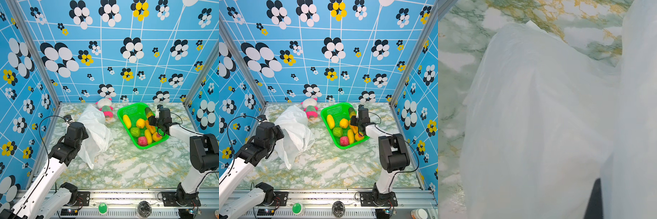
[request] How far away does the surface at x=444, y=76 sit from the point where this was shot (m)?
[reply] About 0.382 m.
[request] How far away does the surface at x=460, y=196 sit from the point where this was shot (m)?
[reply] About 0.338 m.
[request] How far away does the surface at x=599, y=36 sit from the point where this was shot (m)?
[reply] About 0.414 m.
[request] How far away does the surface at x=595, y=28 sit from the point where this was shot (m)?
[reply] About 0.419 m.
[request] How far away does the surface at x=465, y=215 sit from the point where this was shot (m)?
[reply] About 0.332 m.
